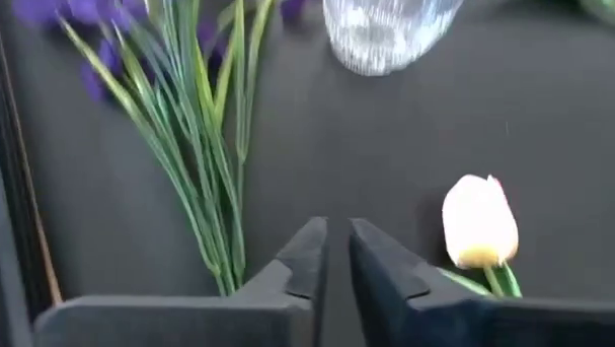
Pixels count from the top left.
Does the surface at 418,103 fall at a range of less than 5 inches from the camera?

No.

Does the surface at 523,224 fall at a range of less than 20 inches from the camera?

Yes.

Does the surface at 472,305 fall at a range of less than 3 inches from the camera?

Yes.

Does the surface at 390,216 fall at a range of less than 3.1 inches from the camera?

No.

Does the surface at 596,213 fall at a range of less than 6 inches from the camera?

No.

Does the surface at 457,126 fall at a range of less than 6 inches from the camera?

No.

If you stretched a string from the surface at 472,305 straight to the surface at 390,216, how long would it be? Measure in inches.

~5.5 inches.

Estimate depth: the surface at 581,189. Measure in inches.

~8.1 inches.

